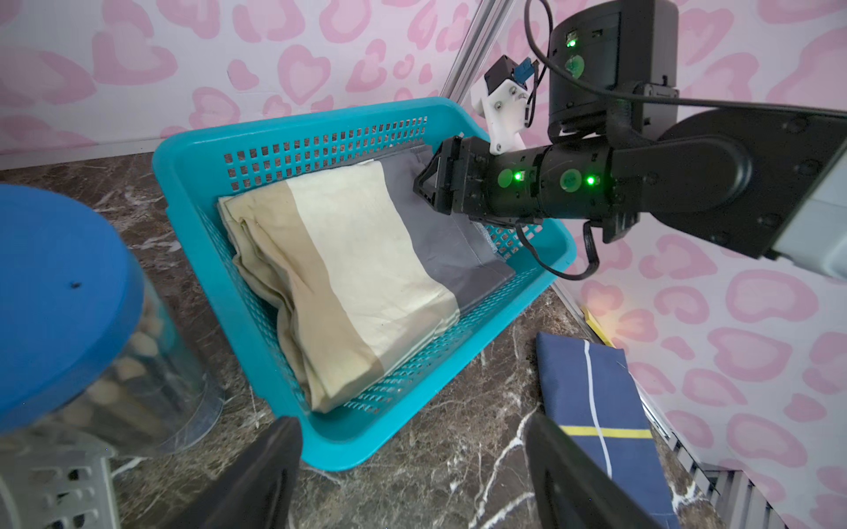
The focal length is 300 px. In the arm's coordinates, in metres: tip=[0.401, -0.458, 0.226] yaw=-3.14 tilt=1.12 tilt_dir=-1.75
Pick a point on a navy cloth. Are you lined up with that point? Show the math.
Navy cloth: at (563, 366)
Going straight down, the gripper lands at: (354, 456)
Offset right in the picture: about 0.265 m
Offset up in the picture: about 0.102 m
Picture right, in the arm's axes = (cos(yaw), sin(yaw)) = (cos(-3.14), sin(-3.14)) = (-1.000, -0.002)
Picture up, in the arm's axes = (-sin(yaw), cos(yaw)) = (0.002, -1.000)
Move = offset right * picture right + offset up * picture up = 0.265 * (-1.000, -0.002) + 0.102 * (0.002, -1.000) = (-0.265, -0.103) m
Goal = tip + move = (0.401, -0.458) + (-0.265, -0.103) = (0.136, -0.561) m
Distance to move = sqrt((-0.265)^2 + (-0.103)^2) = 0.284 m
Lined up (within 0.02 m)? 0.284 >= 0.02, so no
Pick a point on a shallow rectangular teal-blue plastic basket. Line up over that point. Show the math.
Shallow rectangular teal-blue plastic basket: at (210, 164)
Going straight down, the gripper lands at: (354, 456)
Offset right in the picture: about -0.141 m
Offset up in the picture: about 0.189 m
Picture right, in the arm's axes = (cos(yaw), sin(yaw)) = (cos(-3.14), sin(-3.14)) = (-1.000, -0.002)
Picture up, in the arm's axes = (-sin(yaw), cos(yaw)) = (0.002, -1.000)
Move = offset right * picture right + offset up * picture up = -0.141 * (-1.000, -0.002) + 0.189 * (0.002, -1.000) = (0.141, -0.189) m
Goal = tip + move = (0.401, -0.458) + (0.141, -0.189) = (0.542, -0.647) m
Distance to move = sqrt(0.141^2 + (-0.189)^2) = 0.236 m
Already lined up (within 0.02 m)? 0.236 >= 0.02, so no
